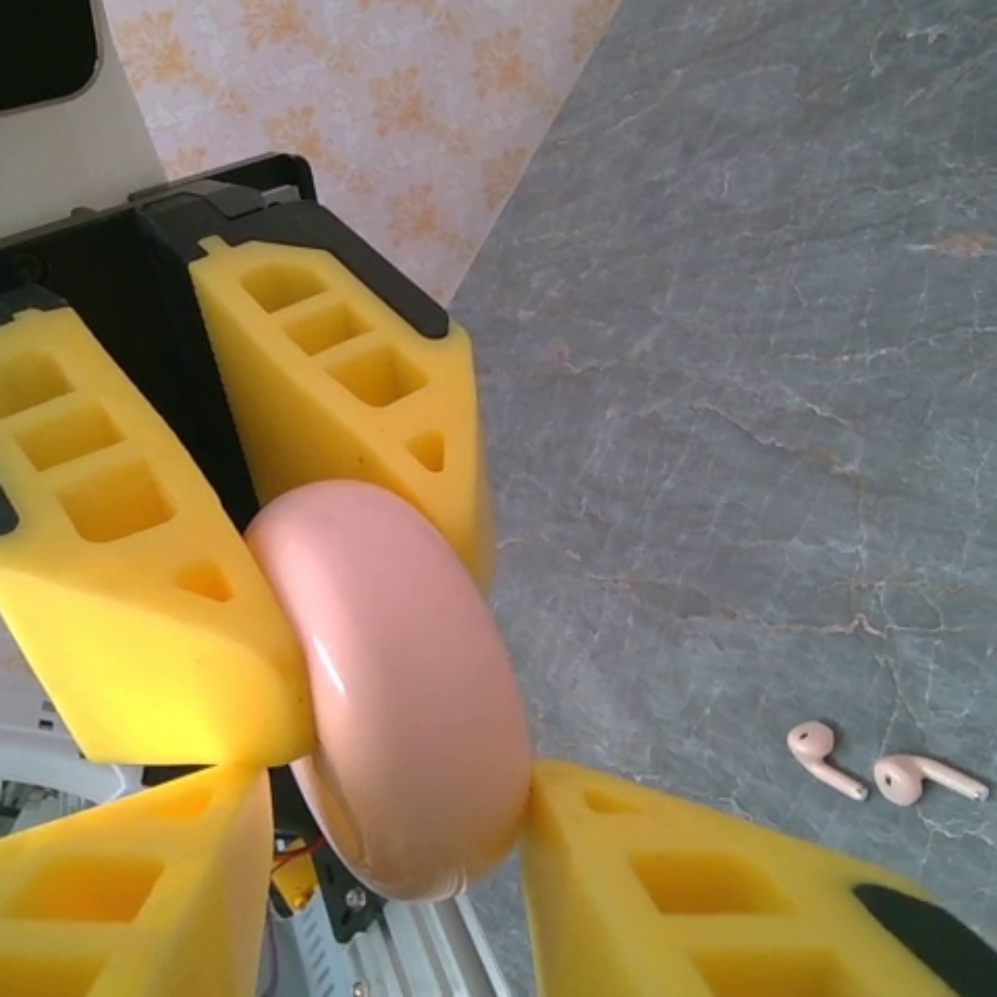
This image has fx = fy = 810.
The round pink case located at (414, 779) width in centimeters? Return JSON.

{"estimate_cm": 2.0}

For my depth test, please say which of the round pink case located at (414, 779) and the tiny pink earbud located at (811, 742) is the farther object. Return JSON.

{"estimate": "tiny pink earbud"}

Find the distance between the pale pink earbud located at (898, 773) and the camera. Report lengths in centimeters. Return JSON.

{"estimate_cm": 28.0}

